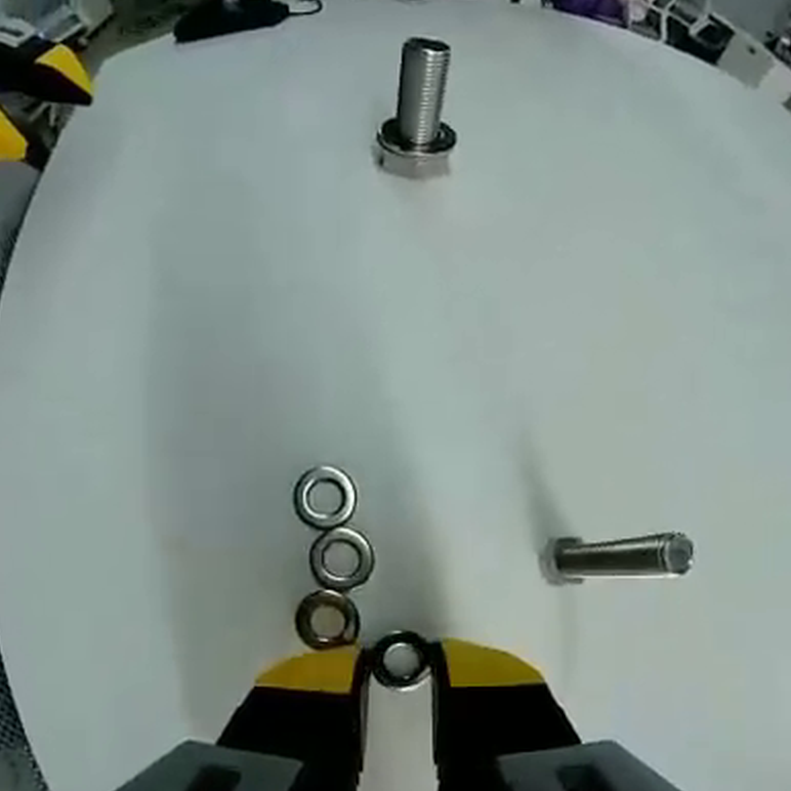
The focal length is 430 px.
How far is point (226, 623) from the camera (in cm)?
12.5
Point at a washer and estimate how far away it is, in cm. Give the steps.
Position in the image: (322, 476)
Edges: (324, 466), (324, 529)
Size in pixels = 529 - 466 = 63 px
True size ≈ 2.0 cm
Depth = focal length · true size / size in pixels = 430 · 2.0 / 63 = 13.7 cm
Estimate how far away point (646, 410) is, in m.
0.148
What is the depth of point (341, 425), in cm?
14.2
